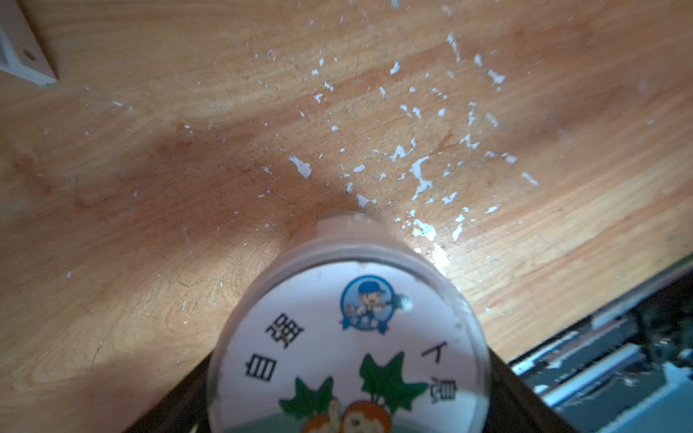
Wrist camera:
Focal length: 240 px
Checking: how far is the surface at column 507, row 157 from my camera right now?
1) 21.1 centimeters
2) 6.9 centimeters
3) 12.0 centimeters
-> 1) 21.1 centimeters
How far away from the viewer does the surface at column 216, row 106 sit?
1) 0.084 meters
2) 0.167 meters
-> 2) 0.167 meters
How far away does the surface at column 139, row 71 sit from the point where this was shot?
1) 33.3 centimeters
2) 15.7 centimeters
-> 2) 15.7 centimeters
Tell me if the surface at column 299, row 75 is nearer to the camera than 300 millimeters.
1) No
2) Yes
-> 2) Yes
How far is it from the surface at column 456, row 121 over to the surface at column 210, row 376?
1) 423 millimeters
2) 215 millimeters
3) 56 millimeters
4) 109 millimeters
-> 2) 215 millimeters
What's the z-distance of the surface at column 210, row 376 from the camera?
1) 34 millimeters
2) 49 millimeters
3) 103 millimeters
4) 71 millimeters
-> 4) 71 millimeters
